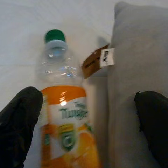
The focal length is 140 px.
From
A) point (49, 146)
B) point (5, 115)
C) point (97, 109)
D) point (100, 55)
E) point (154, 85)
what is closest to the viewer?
point (5, 115)

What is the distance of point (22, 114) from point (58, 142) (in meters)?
0.077

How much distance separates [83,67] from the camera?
190 mm

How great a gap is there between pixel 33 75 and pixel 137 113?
13.8 centimetres

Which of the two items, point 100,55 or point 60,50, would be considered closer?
point 100,55

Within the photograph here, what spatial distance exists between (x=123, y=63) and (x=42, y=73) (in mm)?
106

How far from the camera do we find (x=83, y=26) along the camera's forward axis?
258mm

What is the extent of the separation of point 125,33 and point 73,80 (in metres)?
0.082

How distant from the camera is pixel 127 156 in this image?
0.093m

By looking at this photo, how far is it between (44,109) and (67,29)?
0.155m

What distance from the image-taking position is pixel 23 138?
0.215 ft

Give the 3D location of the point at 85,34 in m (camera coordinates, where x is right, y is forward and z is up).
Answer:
(0.003, 0.249, 0.087)

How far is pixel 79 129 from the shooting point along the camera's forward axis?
0.142 m

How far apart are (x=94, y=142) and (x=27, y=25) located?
0.199 meters

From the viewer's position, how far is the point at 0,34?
201 millimetres

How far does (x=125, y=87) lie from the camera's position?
0.123 m

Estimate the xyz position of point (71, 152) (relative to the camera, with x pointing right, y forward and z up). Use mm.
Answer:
(-11, 131, -63)

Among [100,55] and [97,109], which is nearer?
[100,55]

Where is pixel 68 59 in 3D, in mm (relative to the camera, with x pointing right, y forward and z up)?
(-23, 200, 34)

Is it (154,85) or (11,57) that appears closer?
(154,85)

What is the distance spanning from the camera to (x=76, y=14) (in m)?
0.266

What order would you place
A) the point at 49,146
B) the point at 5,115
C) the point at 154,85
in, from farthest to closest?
the point at 49,146 → the point at 154,85 → the point at 5,115

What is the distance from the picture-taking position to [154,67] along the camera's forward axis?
11.5cm
